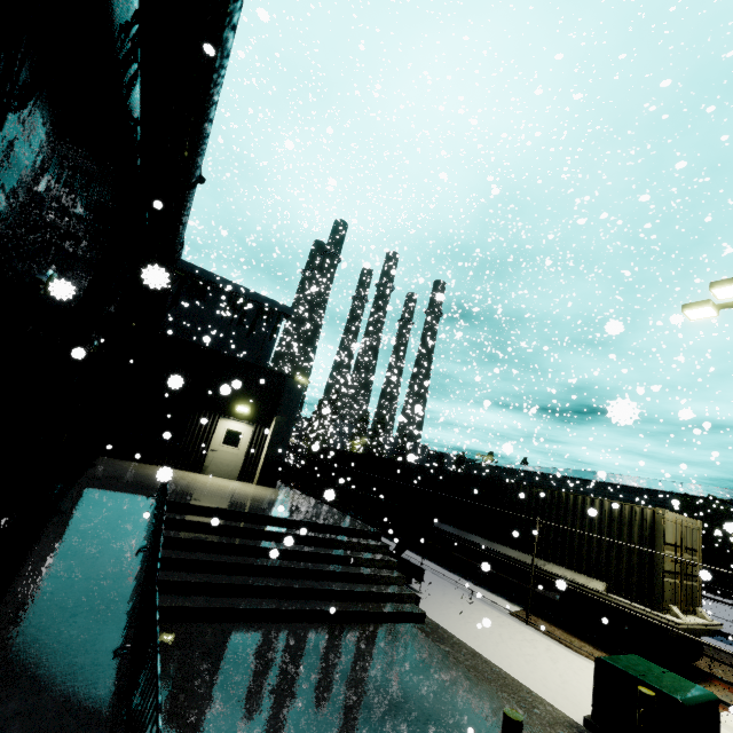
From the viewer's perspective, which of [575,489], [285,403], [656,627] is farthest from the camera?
[575,489]

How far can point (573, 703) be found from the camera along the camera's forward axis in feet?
23.7

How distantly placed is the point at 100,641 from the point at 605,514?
12.9 m

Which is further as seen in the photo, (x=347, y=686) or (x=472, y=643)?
(x=472, y=643)

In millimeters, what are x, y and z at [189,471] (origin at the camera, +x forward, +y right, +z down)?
(14883, -7186, 4256)

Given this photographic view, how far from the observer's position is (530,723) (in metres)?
6.05

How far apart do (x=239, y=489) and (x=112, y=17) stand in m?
12.6

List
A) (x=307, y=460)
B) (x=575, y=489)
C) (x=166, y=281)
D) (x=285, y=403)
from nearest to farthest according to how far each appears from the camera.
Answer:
(x=166, y=281) → (x=285, y=403) → (x=307, y=460) → (x=575, y=489)

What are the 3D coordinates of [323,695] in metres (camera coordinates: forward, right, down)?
(5.45, -0.64, 4.90)

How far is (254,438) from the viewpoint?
1638cm

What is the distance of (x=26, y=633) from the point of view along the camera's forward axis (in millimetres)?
4340

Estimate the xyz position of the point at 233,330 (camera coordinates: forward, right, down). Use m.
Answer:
(32.25, -11.74, -3.17)

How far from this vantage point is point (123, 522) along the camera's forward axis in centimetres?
721

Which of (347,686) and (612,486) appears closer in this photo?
(347,686)

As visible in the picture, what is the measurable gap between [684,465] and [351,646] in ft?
29.7

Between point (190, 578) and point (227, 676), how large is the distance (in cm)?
236

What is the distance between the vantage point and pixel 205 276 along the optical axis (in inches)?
1198

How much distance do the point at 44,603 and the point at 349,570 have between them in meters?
6.41

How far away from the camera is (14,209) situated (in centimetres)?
508

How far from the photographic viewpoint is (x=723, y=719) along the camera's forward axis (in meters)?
7.80

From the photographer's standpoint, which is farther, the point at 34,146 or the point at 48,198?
the point at 48,198

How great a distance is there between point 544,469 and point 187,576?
178 feet

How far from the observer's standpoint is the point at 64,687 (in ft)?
12.8
